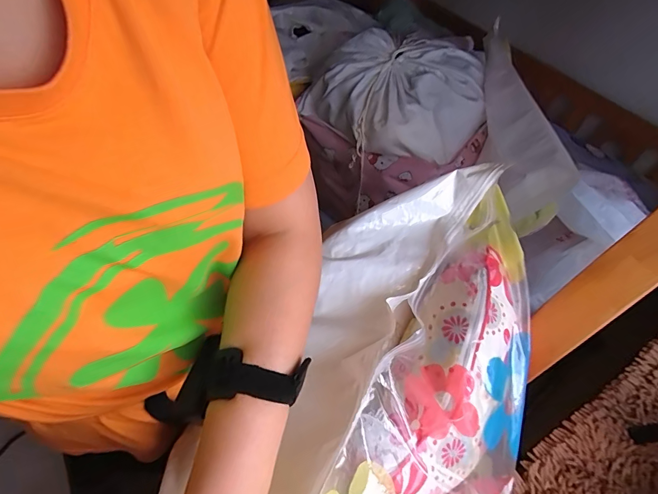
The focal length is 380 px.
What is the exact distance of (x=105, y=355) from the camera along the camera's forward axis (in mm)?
236

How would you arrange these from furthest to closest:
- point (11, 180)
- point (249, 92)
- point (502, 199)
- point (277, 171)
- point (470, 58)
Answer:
point (470, 58) > point (502, 199) > point (277, 171) > point (249, 92) > point (11, 180)

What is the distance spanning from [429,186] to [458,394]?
0.910ft

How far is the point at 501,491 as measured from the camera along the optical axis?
47.9 centimetres

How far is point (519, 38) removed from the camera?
1431mm

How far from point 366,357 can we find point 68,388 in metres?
0.275

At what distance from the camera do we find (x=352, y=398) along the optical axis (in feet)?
1.309

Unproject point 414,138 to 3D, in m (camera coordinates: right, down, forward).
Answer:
(0.200, -0.252, 0.883)

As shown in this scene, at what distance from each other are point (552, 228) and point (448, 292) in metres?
0.701

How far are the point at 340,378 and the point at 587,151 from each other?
1.574 metres

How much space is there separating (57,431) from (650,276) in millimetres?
713

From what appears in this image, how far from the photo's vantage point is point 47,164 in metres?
0.166

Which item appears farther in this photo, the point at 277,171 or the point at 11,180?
the point at 277,171

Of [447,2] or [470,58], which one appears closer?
[470,58]

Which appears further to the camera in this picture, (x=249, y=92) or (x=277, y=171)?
(x=277, y=171)

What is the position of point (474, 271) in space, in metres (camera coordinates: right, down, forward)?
(0.199, 0.033, 0.517)

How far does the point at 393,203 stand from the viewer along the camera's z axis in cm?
55.4

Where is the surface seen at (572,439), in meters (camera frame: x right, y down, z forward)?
(0.435, 0.343, 0.676)

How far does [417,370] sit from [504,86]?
712mm

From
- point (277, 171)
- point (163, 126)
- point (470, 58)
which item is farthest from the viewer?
point (470, 58)

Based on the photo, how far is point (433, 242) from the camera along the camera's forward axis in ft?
1.794

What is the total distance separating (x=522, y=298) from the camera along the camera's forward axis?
1.762 feet

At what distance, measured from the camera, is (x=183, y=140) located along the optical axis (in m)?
0.197
